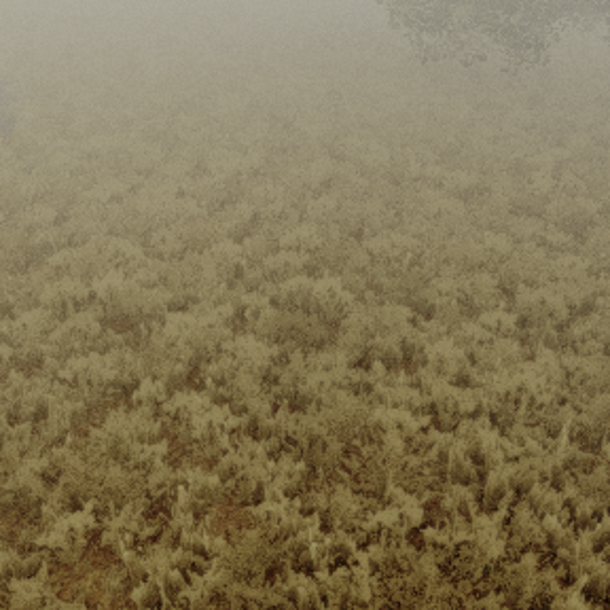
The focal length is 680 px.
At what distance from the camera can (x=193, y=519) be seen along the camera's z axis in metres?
6.23

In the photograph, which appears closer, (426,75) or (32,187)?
(32,187)

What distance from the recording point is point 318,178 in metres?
13.4

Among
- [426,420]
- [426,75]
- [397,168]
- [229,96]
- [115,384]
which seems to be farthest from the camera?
[426,75]

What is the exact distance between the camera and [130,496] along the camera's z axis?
614 centimetres

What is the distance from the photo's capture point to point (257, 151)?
14958 mm

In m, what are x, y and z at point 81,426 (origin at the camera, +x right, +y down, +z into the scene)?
(-2.37, 1.24, 7.29)

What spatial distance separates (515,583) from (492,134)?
13716mm

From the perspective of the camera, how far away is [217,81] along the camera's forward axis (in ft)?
69.4

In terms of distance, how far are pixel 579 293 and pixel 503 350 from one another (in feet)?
7.06

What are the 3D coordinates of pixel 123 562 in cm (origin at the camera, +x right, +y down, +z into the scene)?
(-151, 210, 588)

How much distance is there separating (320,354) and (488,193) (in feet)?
21.5

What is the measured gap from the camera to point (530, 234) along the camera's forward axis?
38.4 feet

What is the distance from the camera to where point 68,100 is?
17878 millimetres

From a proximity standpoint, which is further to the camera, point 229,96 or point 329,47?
point 329,47

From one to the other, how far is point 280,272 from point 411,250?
2.48m

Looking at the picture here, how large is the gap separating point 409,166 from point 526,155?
150 inches

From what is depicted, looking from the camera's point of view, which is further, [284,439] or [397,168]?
[397,168]

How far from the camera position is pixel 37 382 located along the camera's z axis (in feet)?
24.4

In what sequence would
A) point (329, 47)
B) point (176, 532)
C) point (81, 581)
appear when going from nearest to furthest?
point (81, 581) → point (176, 532) → point (329, 47)

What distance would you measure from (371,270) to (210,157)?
5.66 m

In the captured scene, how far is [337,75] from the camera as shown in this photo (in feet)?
76.6

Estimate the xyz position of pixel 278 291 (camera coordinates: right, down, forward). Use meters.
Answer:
(-0.39, -0.25, 9.73)
